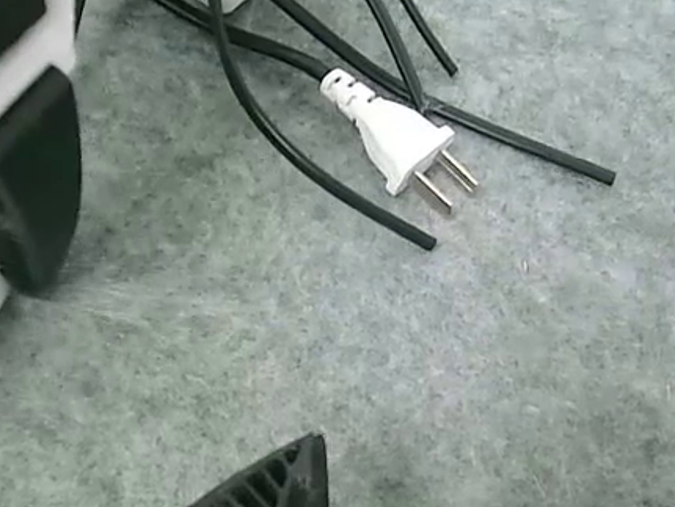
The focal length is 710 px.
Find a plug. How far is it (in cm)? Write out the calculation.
Position in the image: (404, 145)
Endpoints: (369, 156), (426, 118)
Size in pixels = √((426 − 369)² + (156 − 118)²) = 69 px
Real size ≈ 2.0 cm
Depth = focal length × real size ÷ size in pixels = 710 × 2.0 ÷ 69 = 20.6 cm
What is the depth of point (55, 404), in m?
0.165
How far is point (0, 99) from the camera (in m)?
0.123
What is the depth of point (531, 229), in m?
0.208
